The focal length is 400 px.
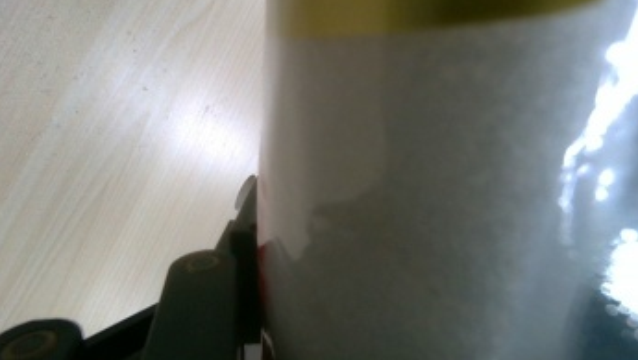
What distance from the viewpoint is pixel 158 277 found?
0.38 metres

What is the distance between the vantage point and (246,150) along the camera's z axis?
0.46 metres

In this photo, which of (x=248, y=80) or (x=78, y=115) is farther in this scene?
(x=248, y=80)

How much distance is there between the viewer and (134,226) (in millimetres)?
302

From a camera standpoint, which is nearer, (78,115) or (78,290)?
(78,115)

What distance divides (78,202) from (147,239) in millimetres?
101

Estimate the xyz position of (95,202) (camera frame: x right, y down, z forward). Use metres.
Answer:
(-0.136, 0.013, 0.248)

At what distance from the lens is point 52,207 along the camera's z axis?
0.22m

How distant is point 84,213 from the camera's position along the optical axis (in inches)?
9.57

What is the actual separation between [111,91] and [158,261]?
19.4 centimetres

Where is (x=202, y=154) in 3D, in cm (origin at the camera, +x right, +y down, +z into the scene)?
(-10.2, -2.3, 35.6)

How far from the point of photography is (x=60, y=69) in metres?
0.18

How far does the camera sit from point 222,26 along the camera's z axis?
11.64 inches

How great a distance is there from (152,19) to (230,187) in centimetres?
25.1

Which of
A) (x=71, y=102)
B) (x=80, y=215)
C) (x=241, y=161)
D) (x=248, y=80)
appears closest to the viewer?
(x=71, y=102)

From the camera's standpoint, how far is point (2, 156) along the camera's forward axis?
0.18 metres

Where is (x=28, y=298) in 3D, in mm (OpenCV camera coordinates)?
(-162, 66, 230)

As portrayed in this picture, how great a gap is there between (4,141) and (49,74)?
0.03m

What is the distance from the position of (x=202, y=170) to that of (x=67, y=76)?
187 mm

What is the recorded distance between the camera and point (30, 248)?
0.21 metres

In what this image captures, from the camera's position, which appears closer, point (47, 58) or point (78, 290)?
point (47, 58)

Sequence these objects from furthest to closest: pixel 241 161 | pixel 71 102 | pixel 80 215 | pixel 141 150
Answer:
pixel 241 161 → pixel 141 150 → pixel 80 215 → pixel 71 102

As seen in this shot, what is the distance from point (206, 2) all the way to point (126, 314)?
0.874 feet
